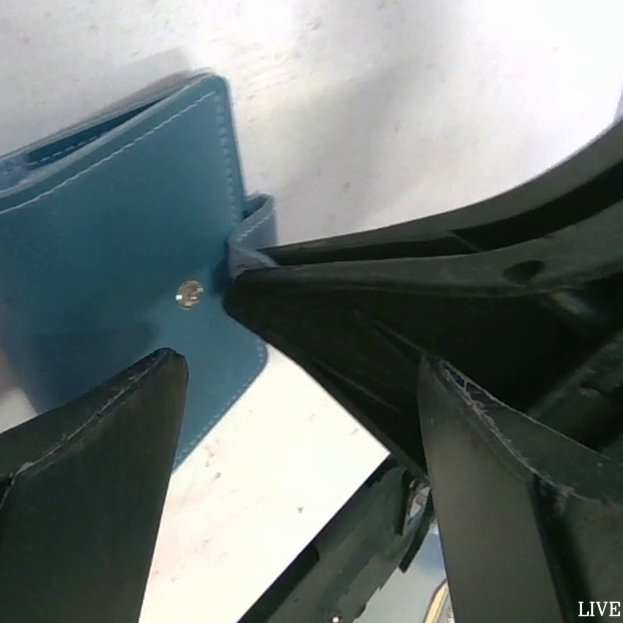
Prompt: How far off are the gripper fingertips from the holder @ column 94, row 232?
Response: About 0.057 metres.

